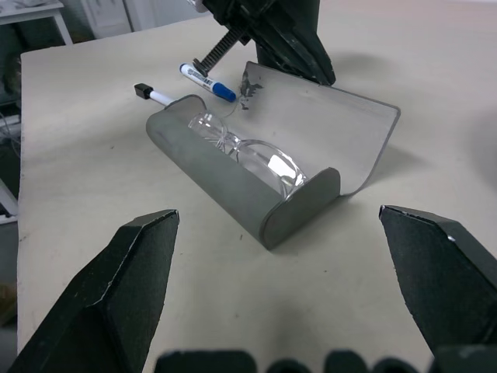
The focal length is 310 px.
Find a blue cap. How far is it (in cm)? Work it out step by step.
Position in the image: (220, 89)
Endpoints: (213, 86), (235, 97)
Size in pixels = √((235 − 213)² + (97 − 86)²) = 25 px
Real size ≈ 2.5 cm
Depth = focal length × real size ÷ size in pixels = 310 × 2.5 ÷ 25 = 31.0 cm
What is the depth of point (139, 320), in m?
0.07
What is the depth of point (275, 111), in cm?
24.8
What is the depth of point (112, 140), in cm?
26.9
